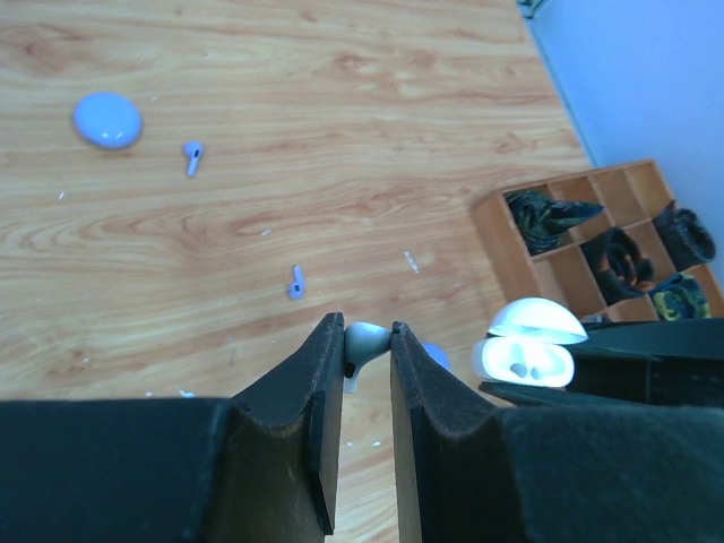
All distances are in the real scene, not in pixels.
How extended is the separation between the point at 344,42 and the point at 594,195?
1.228ft

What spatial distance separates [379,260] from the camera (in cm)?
45.8

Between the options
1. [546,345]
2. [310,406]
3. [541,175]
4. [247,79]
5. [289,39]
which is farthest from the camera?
[541,175]

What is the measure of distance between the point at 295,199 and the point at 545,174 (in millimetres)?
376

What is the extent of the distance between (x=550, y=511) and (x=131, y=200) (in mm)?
413

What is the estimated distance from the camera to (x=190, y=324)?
0.362 m

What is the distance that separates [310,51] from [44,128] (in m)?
0.286

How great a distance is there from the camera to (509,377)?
8.28 inches

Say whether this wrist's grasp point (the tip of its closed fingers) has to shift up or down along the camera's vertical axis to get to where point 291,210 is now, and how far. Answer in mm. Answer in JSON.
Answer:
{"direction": "up", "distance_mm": 82}

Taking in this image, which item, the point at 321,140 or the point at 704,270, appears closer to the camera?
the point at 321,140

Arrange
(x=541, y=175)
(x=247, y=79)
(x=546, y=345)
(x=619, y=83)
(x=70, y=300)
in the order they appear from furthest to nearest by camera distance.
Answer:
(x=619, y=83), (x=541, y=175), (x=247, y=79), (x=70, y=300), (x=546, y=345)

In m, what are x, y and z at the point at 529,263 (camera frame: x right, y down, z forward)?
(0.176, -0.014, 0.482)

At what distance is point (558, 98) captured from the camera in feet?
2.289

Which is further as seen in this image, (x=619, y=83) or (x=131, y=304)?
(x=619, y=83)

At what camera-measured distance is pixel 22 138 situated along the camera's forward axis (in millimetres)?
352

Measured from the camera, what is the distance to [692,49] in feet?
2.016

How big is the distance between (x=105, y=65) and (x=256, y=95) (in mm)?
137

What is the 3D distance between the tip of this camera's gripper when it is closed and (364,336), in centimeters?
0.4

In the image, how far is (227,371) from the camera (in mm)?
363

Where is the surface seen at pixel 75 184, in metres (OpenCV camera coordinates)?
(-0.241, -0.074, 0.358)

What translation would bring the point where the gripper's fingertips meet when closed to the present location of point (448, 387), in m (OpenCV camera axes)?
(0.017, 0.004, -0.061)

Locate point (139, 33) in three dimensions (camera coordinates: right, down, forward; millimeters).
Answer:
(-224, -236, 426)

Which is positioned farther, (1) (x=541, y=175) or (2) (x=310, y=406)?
(1) (x=541, y=175)

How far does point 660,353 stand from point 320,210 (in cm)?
31.8

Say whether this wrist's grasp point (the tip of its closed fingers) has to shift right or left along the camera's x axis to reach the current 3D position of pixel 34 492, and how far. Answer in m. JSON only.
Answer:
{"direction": "left", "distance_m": 0.022}

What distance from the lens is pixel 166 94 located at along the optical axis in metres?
0.418

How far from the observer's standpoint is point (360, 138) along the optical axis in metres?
0.500
